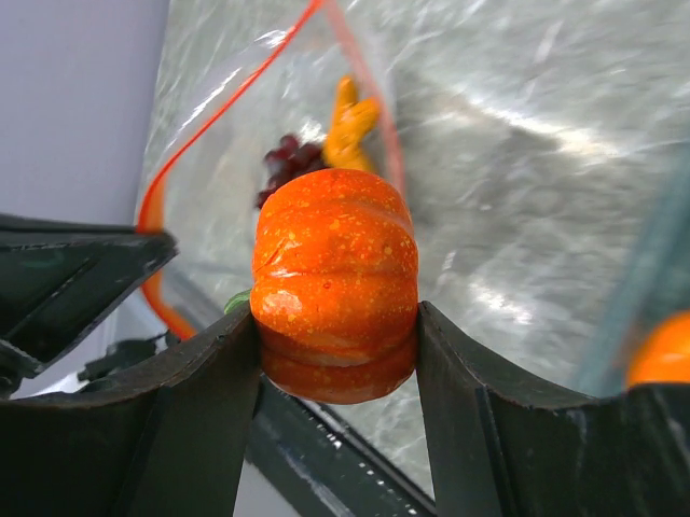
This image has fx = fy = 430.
### Tell me which of the toy pumpkin and the spot at <459, 385> sits nearer to the lens. If it isn't there, say "null".
The spot at <459, 385>, by the look of it.

### how far away is the spot at <486, 98> from the camera in this shot
No need to be exact.
I'd say 13 inches.

### Out of the spot at <336, 24> and the spot at <544, 56>, which is closer in?
The nearer one is the spot at <544, 56>.

